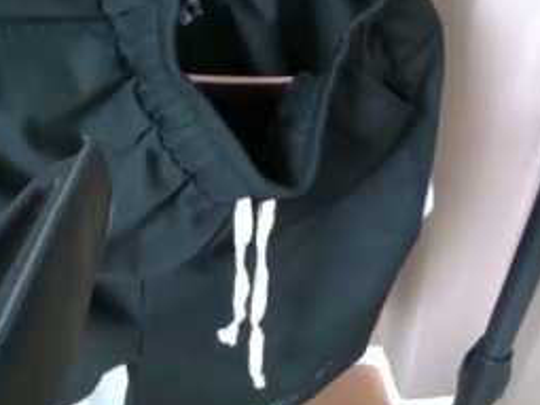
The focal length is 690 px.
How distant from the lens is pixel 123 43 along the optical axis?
336 millimetres

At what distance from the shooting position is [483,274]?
1.00 meters

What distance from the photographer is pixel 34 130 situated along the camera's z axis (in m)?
0.34

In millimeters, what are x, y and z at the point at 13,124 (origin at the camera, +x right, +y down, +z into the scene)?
(-121, -37, 332)

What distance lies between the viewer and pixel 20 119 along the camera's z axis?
0.33m

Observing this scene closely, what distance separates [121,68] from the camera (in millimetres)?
347

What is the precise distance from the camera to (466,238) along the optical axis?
3.167 ft

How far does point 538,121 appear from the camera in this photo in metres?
0.79

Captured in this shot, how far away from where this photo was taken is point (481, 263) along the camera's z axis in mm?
986

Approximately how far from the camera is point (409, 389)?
4.205 feet
